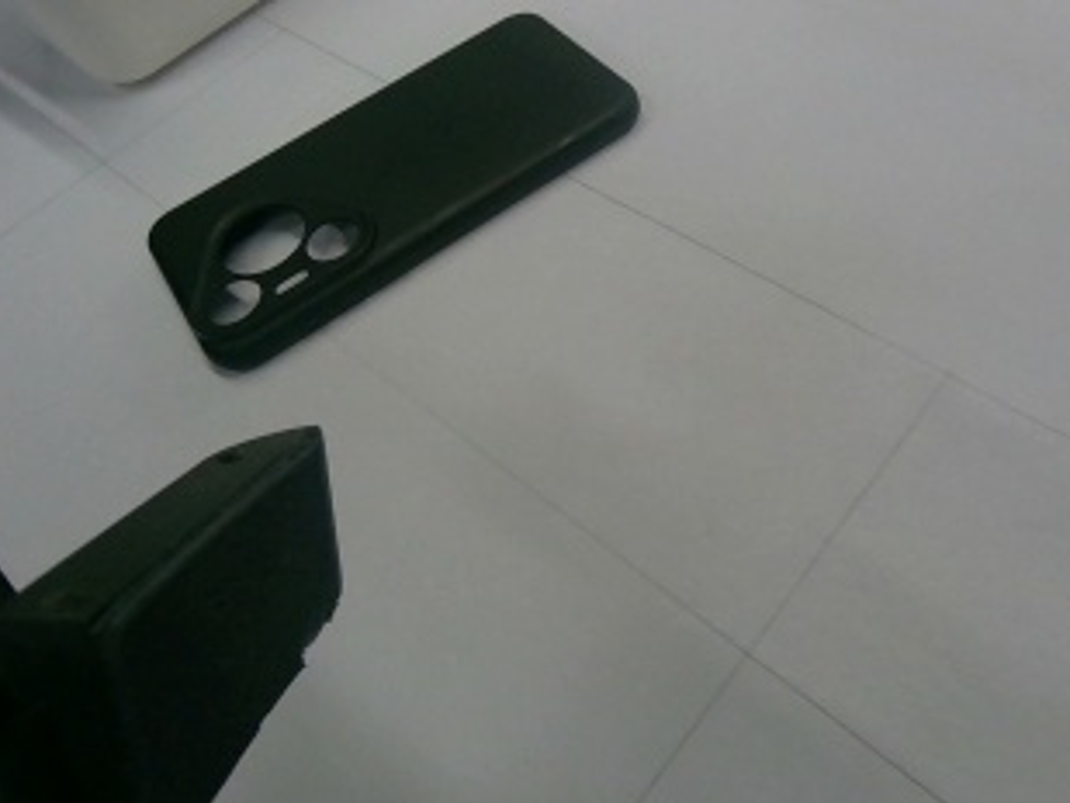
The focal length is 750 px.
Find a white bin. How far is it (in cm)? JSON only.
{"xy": [119, 36], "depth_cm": 29.2}
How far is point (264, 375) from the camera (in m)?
0.232
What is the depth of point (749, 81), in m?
0.267
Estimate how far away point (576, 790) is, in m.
0.166
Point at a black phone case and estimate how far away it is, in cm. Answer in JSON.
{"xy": [476, 129], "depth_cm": 25.7}
